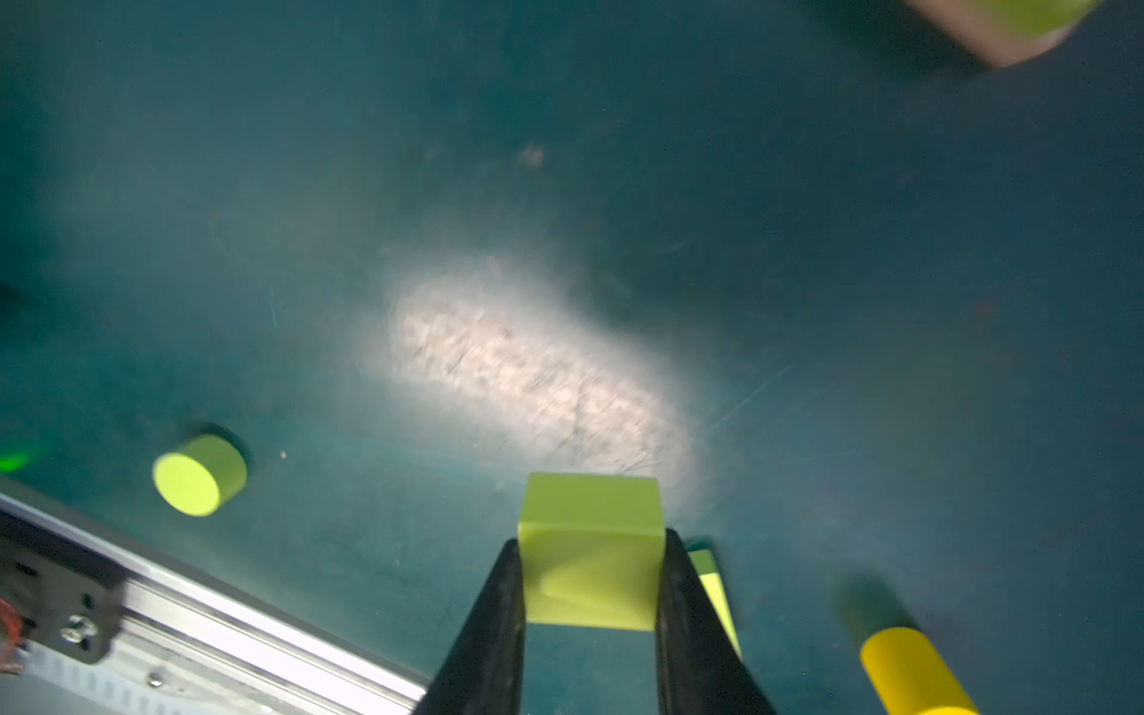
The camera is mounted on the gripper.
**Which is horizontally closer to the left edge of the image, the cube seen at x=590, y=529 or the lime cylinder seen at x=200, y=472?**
the lime cylinder

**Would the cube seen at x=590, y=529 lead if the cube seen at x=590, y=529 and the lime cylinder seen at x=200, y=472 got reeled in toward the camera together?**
yes

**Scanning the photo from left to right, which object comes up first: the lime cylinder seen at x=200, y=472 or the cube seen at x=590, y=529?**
the lime cylinder

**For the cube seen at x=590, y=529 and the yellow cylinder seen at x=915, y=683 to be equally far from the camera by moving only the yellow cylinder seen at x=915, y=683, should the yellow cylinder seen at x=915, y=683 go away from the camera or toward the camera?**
toward the camera

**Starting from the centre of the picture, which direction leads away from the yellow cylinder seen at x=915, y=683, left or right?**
left

